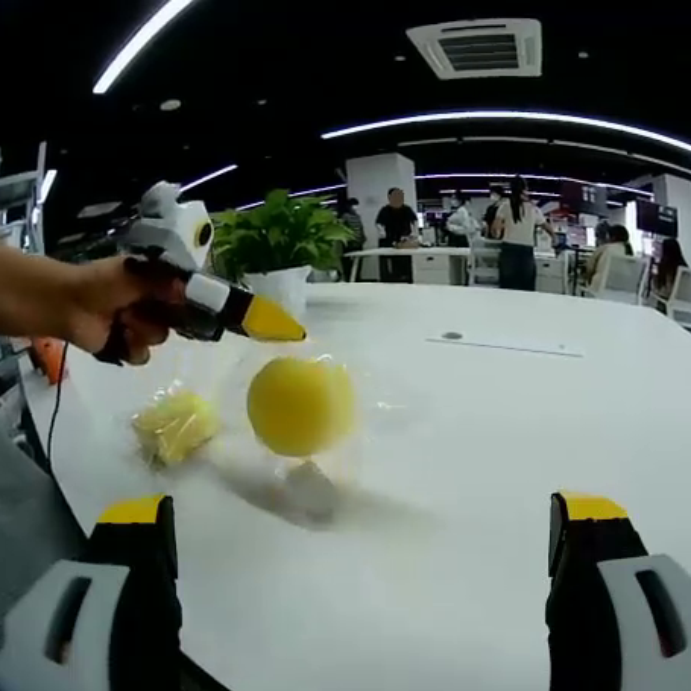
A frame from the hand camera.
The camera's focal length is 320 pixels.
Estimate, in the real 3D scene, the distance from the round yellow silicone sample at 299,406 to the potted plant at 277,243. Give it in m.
approx 0.573 metres
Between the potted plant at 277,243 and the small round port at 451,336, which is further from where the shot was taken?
The farther one is the potted plant.
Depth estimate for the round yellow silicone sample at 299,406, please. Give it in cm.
The depth is 22.2 centimetres.
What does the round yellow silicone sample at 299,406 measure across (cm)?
I'd say 8.3 centimetres.
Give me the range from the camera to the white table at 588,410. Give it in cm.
Estimated at 30.9 centimetres.
